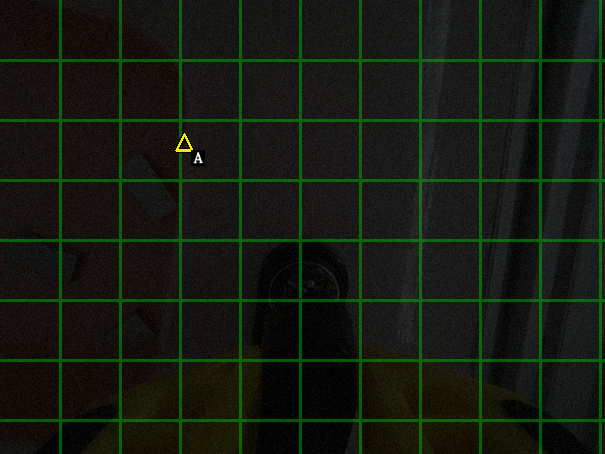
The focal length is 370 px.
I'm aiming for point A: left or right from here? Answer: Left
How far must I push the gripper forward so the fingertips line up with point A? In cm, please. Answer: 6.7 cm
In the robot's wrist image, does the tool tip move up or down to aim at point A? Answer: Up
